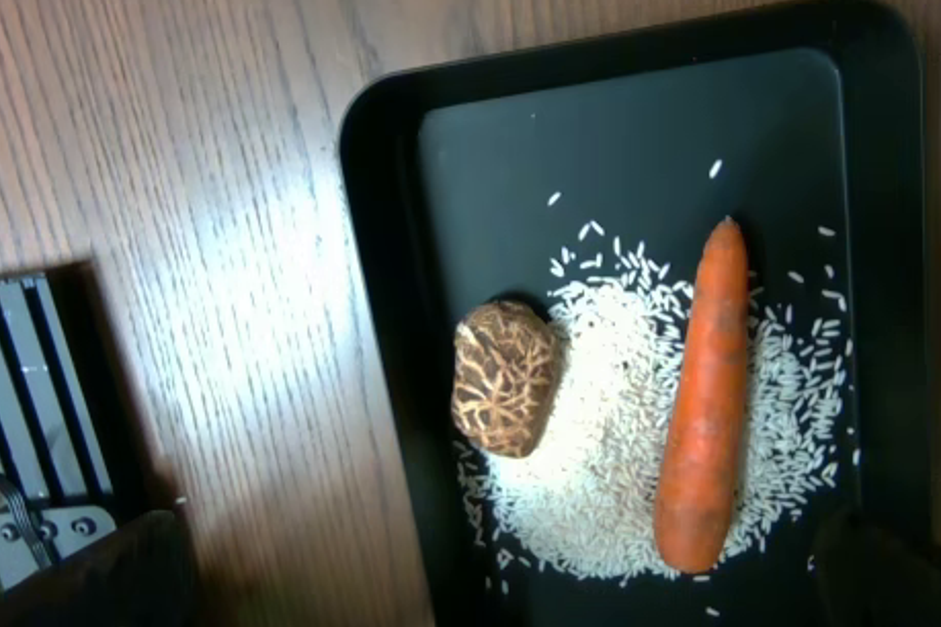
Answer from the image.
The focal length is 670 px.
What would you say the width of the carrot is (millimetres)?
24 millimeters

Compute the depth of the black tray in camera coordinates. (in millimetres)
237 millimeters

Report the longest visible dimension of the carrot. (in millimetres)
134 millimeters

Distance between the carrot seen at [702, 451] and the black tray seen at [771, 89] please
(in millimetres)
134 millimeters

